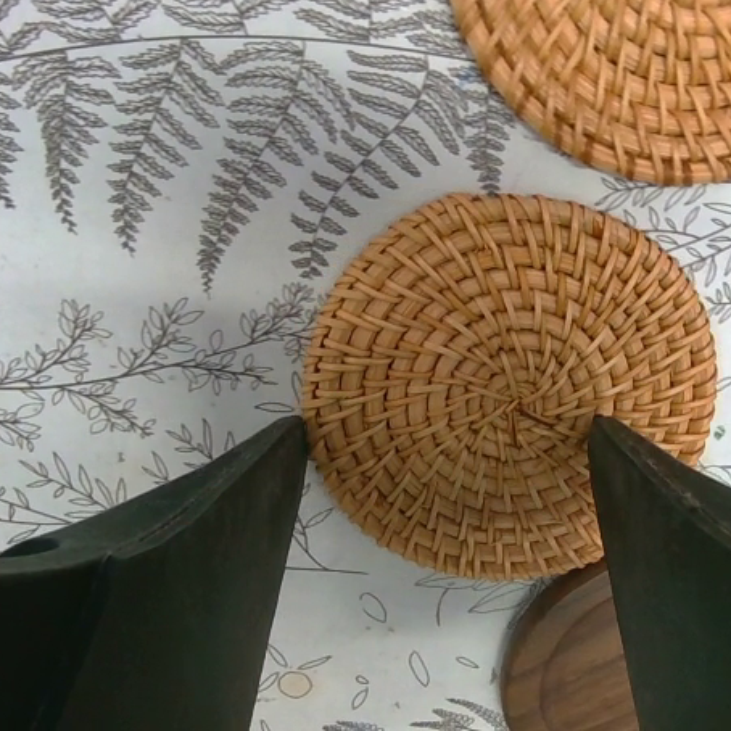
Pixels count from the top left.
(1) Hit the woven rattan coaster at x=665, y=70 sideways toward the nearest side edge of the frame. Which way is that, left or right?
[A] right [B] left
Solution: [A]
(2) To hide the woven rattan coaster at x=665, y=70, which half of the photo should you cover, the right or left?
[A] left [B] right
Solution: [B]
